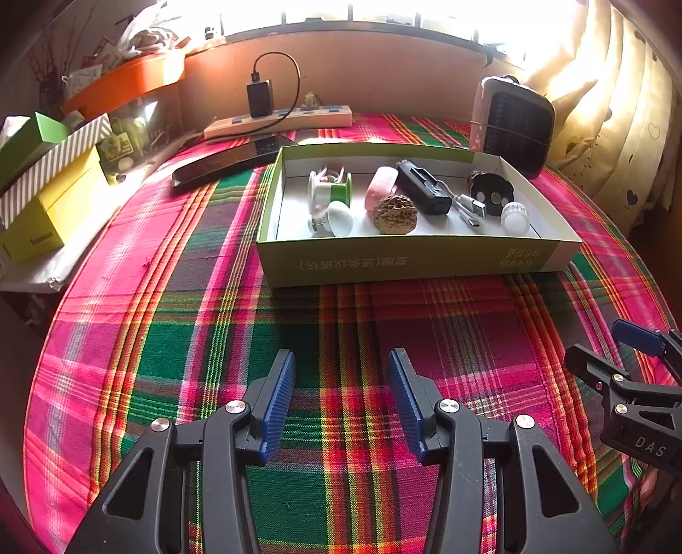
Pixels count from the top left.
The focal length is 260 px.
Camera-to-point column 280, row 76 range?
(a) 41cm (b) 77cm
(a) 41cm
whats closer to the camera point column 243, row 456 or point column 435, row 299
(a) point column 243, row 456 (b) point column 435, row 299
(a) point column 243, row 456
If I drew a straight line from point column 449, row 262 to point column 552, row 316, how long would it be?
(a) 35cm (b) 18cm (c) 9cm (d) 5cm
(c) 9cm
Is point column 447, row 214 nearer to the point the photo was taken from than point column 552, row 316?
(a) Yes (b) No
(b) No
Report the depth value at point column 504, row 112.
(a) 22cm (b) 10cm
(a) 22cm
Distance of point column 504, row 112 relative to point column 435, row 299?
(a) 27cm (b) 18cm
(a) 27cm
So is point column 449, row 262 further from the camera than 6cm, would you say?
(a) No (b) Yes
(b) Yes
